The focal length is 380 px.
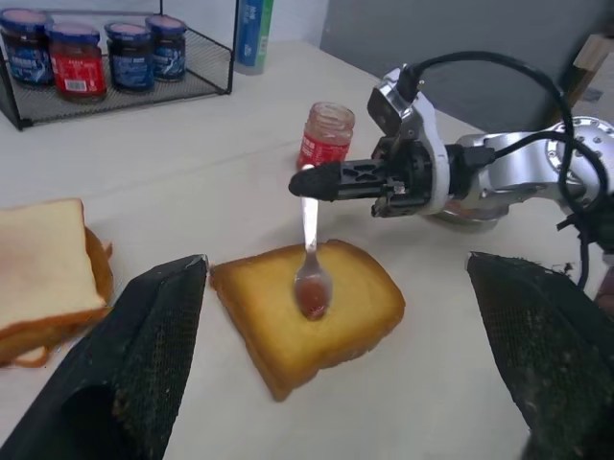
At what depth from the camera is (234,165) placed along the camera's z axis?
1.451 ft

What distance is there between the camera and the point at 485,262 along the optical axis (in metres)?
0.09

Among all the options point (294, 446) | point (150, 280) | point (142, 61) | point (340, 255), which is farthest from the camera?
point (142, 61)

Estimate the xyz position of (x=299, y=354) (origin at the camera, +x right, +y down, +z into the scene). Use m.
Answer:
(-0.004, 0.078, 0.246)

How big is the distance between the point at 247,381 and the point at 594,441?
0.21 metres

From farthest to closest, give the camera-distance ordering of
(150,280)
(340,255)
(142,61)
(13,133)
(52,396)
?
(142,61), (13,133), (340,255), (150,280), (52,396)

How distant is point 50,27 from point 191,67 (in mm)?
244

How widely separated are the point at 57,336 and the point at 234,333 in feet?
0.35

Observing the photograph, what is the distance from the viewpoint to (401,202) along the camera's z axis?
0.28 metres

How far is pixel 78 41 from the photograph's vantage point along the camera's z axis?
0.43m

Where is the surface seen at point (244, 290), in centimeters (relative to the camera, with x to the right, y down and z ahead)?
(-4.5, 4.2, 27.8)

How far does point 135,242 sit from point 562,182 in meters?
0.34

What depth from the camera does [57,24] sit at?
44.4 centimetres

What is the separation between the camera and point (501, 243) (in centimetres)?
42.8

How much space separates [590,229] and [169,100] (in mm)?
505

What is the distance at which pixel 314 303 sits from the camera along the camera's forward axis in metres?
0.27

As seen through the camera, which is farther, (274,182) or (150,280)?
(274,182)

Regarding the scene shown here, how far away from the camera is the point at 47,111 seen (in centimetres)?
44.0

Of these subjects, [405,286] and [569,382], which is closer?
[569,382]

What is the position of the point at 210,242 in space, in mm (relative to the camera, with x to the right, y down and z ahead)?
(-83, 9, 336)

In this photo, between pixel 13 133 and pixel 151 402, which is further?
pixel 13 133

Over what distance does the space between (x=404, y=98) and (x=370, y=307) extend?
15.9 centimetres

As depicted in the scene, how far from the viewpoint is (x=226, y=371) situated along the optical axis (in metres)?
0.25
